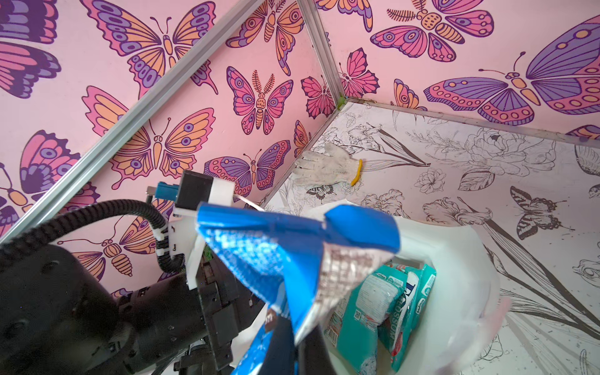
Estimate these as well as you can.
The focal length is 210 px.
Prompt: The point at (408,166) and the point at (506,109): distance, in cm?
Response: Straight line: 22.1 cm.

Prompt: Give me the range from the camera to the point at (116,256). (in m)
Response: The point at (116,256) sits about 0.520 m away.

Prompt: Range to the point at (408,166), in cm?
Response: The camera is 52.0 cm from the point at (408,166).

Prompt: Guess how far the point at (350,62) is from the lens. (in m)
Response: Estimated at 0.656 m.

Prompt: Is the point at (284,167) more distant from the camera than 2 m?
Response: Nope.

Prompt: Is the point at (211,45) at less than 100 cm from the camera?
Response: Yep.

